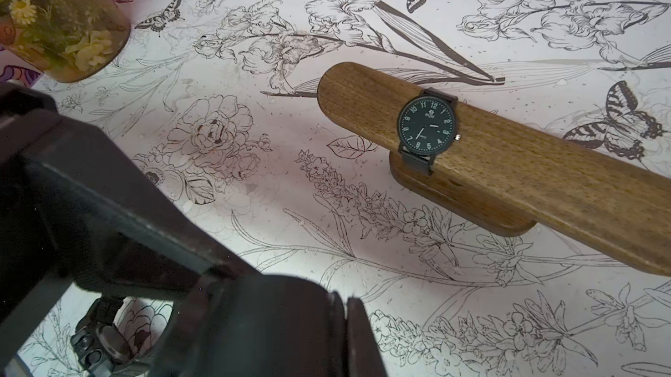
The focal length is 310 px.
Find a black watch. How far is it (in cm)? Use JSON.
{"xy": [427, 116], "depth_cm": 21.3}
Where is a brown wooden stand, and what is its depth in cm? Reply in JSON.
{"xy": [512, 177], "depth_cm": 19.2}
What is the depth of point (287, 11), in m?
0.446
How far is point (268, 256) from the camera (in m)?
0.286
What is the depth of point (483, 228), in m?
0.257
